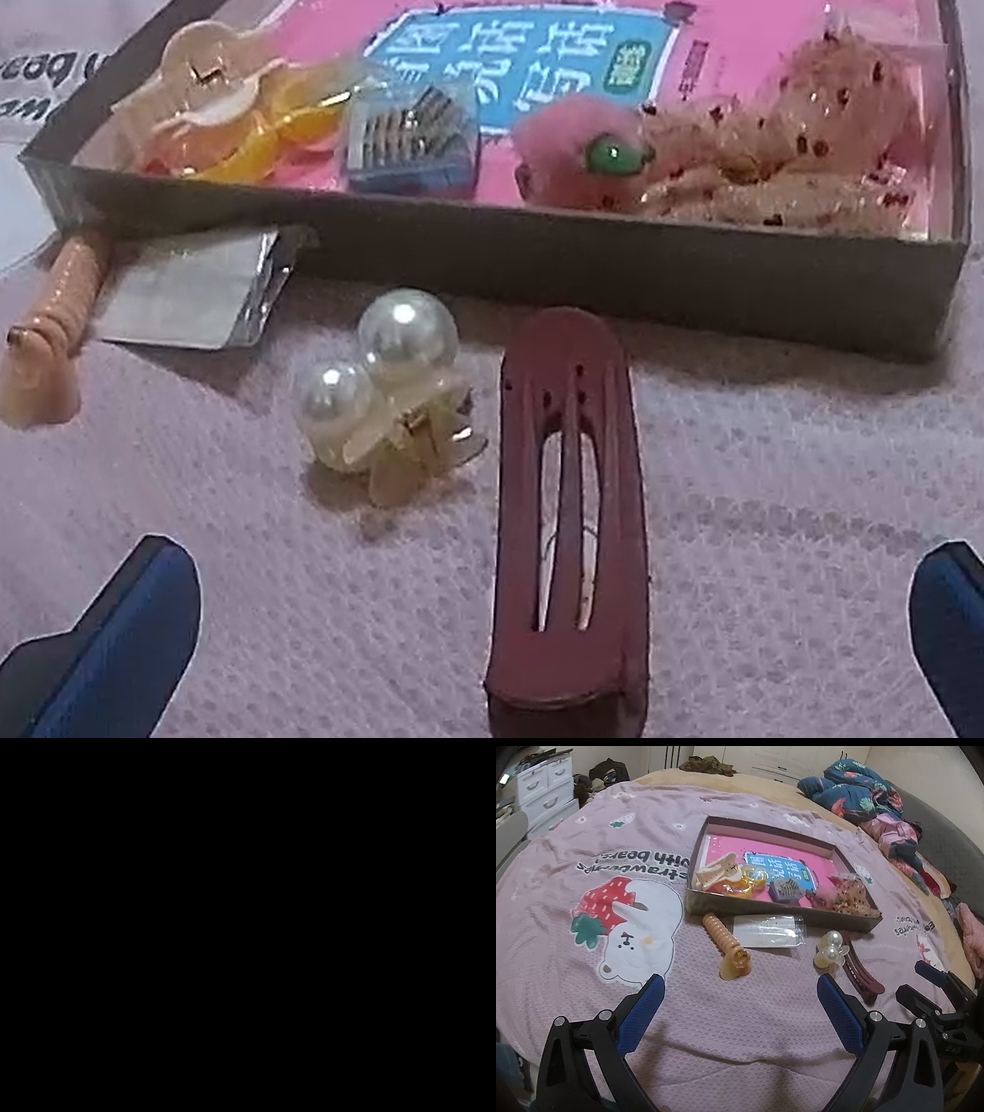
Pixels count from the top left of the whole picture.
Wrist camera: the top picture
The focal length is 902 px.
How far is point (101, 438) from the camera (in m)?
0.229
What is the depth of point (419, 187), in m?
0.289
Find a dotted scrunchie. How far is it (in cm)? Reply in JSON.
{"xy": [783, 142], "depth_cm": 24.5}
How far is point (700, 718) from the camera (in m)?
0.158
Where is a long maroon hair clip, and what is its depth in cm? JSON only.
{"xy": [567, 516], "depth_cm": 19.5}
